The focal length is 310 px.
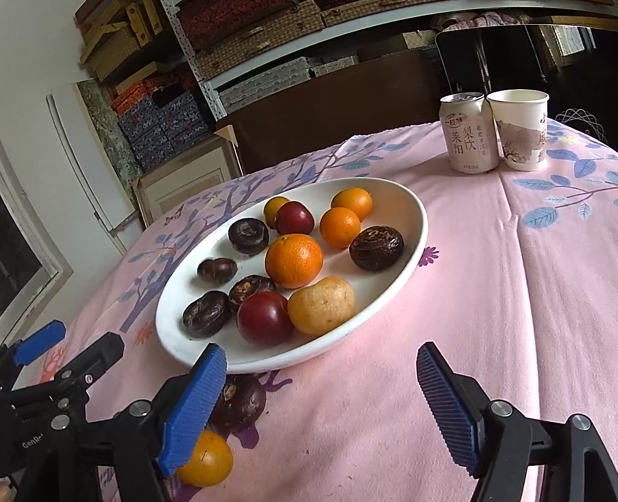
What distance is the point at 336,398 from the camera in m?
0.164

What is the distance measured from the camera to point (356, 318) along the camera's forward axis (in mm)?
161

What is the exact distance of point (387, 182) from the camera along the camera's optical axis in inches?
11.42

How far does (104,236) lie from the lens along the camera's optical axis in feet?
4.131

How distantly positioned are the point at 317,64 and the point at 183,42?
0.584 metres

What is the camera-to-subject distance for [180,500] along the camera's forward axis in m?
0.130

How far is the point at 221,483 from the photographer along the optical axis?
0.137m

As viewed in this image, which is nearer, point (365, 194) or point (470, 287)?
point (470, 287)

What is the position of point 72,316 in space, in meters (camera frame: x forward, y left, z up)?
(1.011, 1.037, -0.265)

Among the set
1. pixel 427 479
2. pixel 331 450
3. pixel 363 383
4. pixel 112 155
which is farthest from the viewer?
pixel 112 155

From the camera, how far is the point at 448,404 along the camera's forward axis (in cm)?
7.7

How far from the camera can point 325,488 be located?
11.9 cm

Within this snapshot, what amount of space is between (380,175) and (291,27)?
35.79 inches

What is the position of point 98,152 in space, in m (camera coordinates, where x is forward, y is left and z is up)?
(1.223, 1.071, 0.510)

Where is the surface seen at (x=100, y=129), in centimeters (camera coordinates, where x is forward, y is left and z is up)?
(122.9, 108.8, 64.5)

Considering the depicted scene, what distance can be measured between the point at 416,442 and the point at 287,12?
1.238 meters

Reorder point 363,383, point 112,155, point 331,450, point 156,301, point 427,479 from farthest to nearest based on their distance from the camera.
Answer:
point 112,155 > point 156,301 > point 363,383 > point 331,450 > point 427,479

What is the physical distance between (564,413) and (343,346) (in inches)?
5.66

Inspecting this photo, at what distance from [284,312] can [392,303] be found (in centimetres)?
7.6

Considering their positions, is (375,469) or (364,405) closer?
(375,469)

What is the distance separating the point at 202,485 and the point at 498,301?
0.213m

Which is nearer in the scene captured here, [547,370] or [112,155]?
[547,370]

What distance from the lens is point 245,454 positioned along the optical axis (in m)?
0.150
